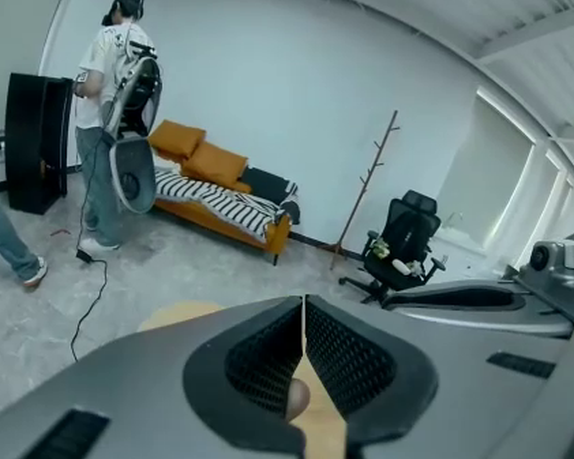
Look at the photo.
> Give an estimate of the distance between the point at [428, 149] and the office chair located at [405, 244]. Use meters. Return JSON.
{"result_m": 1.15}
> How far does the office chair located at [405, 244] lie from the point of view of this shot (meters)? Return JSON.
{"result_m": 1.66}
> Depth estimate for the orange sofa located at [213, 161], please. Use meters. Return JSON.
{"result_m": 1.93}
> Do you think the point at [409, 218] or the point at [297, 172] is closer to the camera? Return JSON.
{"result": "point at [409, 218]"}
> Guess how far the point at [487, 214] is from the lens. Use meters. Return JSON.
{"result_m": 2.13}
